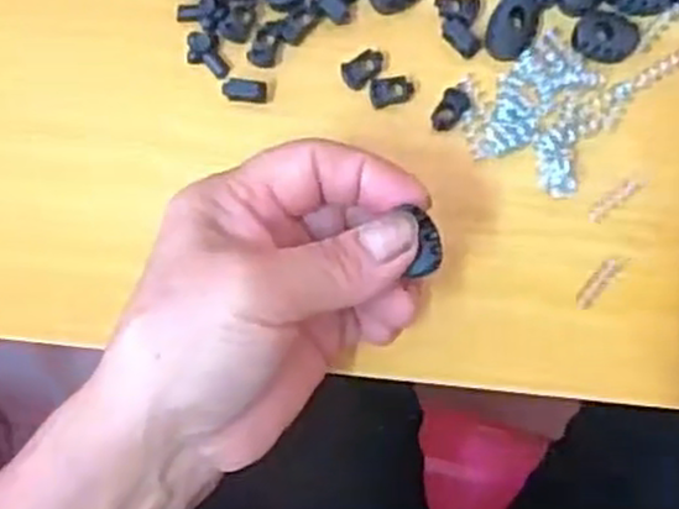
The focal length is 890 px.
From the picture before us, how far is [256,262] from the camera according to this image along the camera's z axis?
249 millimetres

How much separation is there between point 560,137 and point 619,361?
0.275ft

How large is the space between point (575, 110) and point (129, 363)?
0.619 feet

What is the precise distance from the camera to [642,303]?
0.331 meters

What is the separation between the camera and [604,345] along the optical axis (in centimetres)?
33.3

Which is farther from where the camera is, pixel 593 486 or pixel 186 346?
pixel 593 486

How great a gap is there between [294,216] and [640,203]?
0.129 meters

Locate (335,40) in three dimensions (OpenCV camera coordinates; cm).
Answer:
(-0.2, -7.6, 33.8)

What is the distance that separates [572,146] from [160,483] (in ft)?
0.622

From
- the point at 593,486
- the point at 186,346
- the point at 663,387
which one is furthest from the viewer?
the point at 593,486

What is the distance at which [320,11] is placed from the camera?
0.336 metres

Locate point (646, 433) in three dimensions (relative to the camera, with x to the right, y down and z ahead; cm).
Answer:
(15.1, 9.0, 44.7)

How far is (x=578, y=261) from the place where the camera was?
33.7cm

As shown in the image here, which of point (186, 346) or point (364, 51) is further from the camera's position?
point (364, 51)

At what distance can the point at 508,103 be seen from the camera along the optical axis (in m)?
0.338

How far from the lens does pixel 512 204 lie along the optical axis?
0.339 m

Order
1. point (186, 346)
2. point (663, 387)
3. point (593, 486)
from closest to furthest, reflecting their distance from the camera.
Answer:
point (186, 346), point (663, 387), point (593, 486)

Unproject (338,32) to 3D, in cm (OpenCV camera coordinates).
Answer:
(-0.2, -7.9, 33.8)

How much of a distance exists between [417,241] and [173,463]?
0.099m

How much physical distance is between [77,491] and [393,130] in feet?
0.564

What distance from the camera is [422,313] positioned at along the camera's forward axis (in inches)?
13.18

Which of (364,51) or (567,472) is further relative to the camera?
(567,472)

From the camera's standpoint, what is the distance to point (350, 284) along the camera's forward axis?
0.261 m
